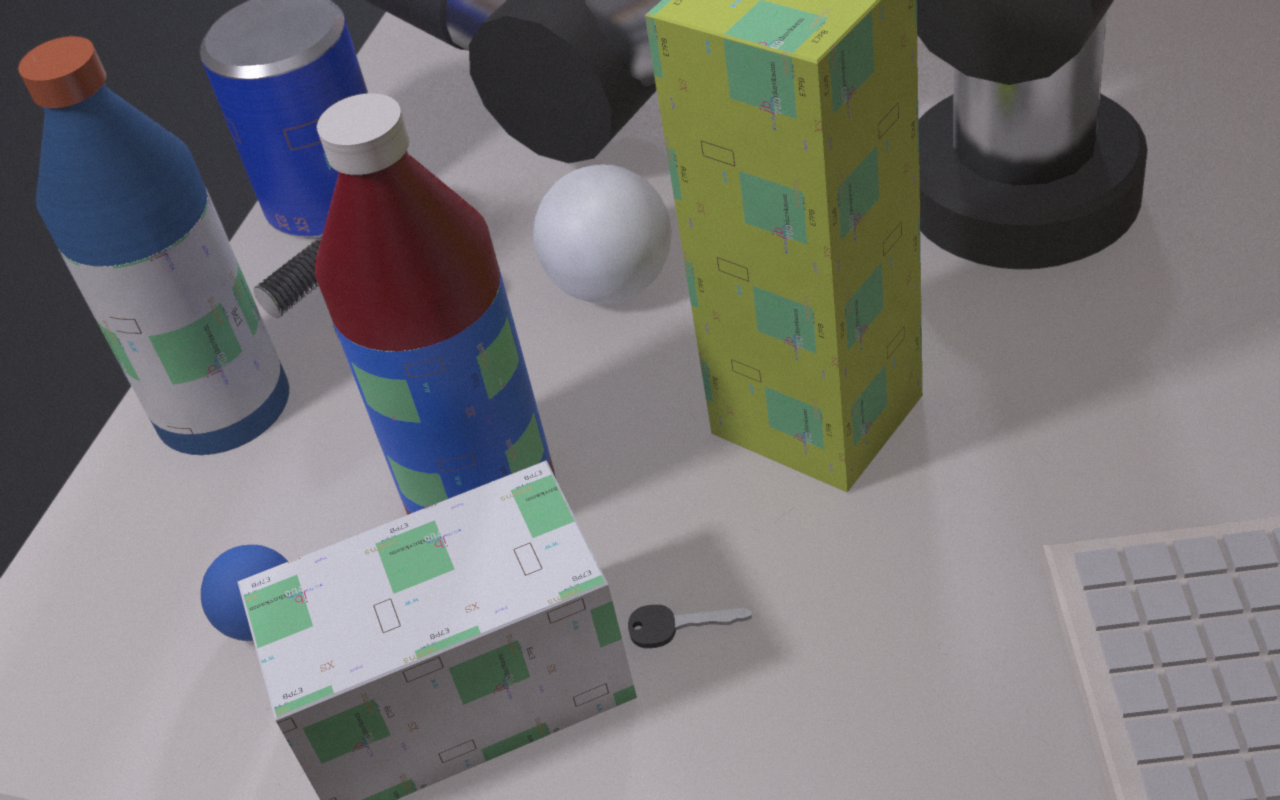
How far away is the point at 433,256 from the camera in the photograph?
1.868ft

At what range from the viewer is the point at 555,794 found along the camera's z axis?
584 mm

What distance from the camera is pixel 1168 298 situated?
0.72 m

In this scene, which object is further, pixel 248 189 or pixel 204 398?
pixel 248 189

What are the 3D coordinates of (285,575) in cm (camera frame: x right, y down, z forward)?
(-13.1, 6.5, 57.9)

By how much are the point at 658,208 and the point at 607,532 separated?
0.16 metres

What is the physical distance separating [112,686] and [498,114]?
1.146 ft

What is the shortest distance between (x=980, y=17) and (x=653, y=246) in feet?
0.59

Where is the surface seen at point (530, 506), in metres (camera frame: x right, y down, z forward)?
(-0.041, 0.040, 0.586)

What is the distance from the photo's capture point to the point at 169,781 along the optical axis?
0.61m

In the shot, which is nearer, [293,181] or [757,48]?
[757,48]

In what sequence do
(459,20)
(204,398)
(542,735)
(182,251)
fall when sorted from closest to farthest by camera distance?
(542,735), (182,251), (204,398), (459,20)

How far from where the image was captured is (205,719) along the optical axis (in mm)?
630

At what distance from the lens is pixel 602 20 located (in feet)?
2.50

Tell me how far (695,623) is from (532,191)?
12.01 inches

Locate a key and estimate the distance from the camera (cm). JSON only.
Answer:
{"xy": [667, 623], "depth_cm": 62.7}

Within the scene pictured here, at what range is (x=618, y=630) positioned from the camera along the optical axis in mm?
576

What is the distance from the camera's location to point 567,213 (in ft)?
2.38
